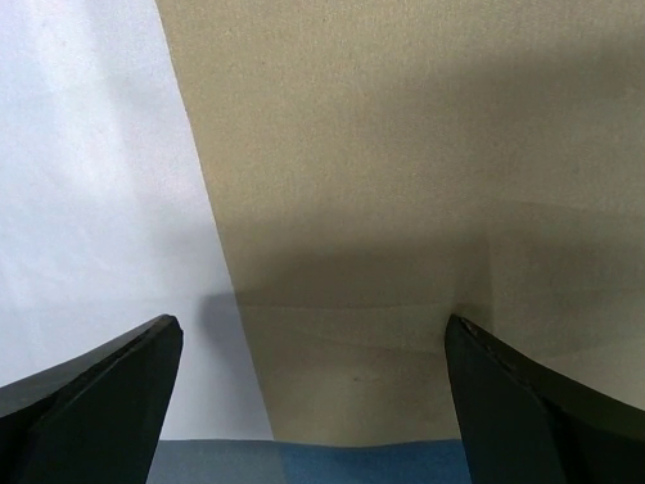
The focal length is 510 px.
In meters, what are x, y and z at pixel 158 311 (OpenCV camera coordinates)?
(-0.054, 0.023, 0.167)

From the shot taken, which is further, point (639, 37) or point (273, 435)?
point (273, 435)

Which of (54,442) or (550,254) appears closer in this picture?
(54,442)

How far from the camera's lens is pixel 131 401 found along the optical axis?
0.113 metres

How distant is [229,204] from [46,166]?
2.39 inches

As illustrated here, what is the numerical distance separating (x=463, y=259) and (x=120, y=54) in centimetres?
10.9

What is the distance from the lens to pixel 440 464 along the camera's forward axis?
161 mm

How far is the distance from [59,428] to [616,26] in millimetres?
139

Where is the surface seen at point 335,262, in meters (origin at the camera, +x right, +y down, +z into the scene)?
(0.004, 0.006, 0.147)

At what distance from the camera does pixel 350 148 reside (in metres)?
0.135

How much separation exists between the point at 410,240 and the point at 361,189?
2.0 cm

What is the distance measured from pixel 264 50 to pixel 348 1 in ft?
0.081

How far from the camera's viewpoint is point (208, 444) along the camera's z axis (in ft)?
0.599

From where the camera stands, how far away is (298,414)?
168 mm

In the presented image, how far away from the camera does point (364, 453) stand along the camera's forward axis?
0.548ft

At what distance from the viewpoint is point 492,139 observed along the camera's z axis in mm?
126

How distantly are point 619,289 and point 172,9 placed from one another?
0.138 m

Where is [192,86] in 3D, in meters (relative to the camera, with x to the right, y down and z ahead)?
(-0.035, -0.042, 0.140)

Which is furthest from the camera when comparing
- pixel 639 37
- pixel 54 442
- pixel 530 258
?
pixel 530 258

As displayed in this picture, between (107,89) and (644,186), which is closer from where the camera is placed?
(644,186)

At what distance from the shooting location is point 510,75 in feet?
0.396

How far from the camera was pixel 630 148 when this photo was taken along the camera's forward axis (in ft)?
0.391

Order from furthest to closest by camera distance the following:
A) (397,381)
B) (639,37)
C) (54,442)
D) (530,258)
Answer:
1. (397,381)
2. (530,258)
3. (639,37)
4. (54,442)
